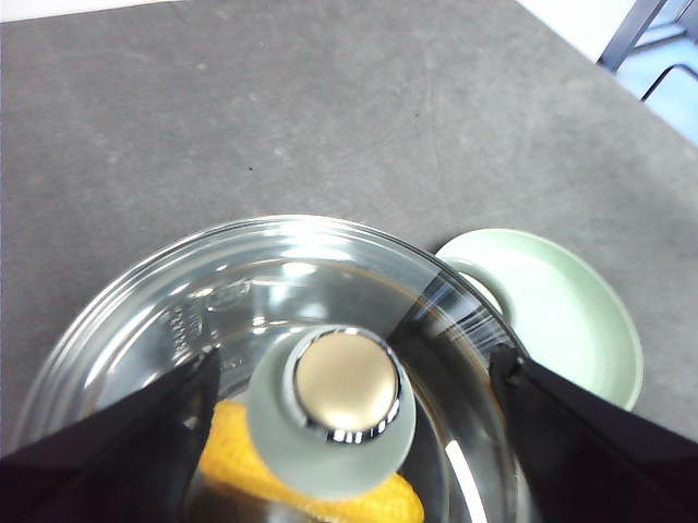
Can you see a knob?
Yes
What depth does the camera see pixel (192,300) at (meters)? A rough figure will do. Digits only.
0.27
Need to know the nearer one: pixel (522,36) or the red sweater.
No red sweater visible
